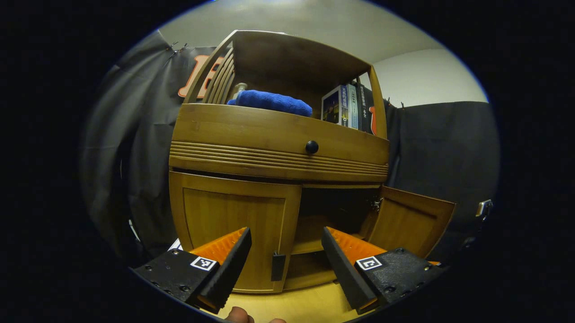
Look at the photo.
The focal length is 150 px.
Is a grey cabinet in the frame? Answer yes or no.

No.

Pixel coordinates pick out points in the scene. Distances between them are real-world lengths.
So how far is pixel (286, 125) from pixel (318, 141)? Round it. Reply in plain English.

It's about 7 centimeters.

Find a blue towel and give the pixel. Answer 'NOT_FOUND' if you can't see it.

(269, 101)

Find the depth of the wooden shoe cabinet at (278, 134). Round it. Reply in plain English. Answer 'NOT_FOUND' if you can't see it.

I'd say 26 centimeters.

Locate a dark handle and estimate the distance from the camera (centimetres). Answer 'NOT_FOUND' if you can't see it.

(278, 266), 28 centimeters

